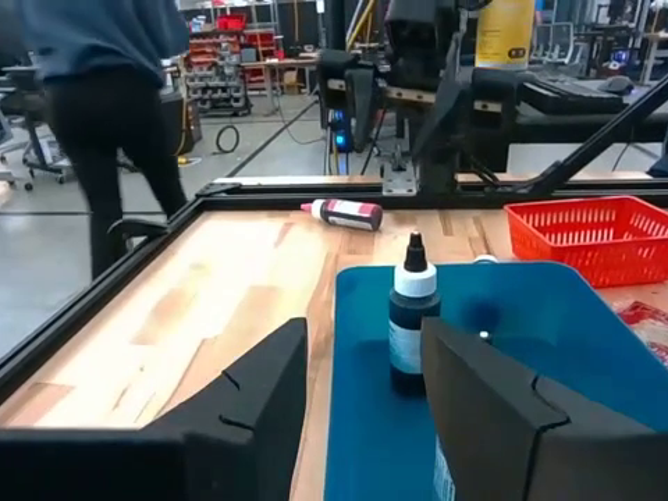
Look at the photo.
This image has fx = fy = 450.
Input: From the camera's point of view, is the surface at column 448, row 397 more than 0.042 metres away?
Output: Yes
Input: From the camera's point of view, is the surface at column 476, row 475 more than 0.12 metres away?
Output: No
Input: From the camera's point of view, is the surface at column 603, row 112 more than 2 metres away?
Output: No
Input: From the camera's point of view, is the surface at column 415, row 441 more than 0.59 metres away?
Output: No
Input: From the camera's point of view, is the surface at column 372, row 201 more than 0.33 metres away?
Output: Yes
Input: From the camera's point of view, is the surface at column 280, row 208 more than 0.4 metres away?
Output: Yes
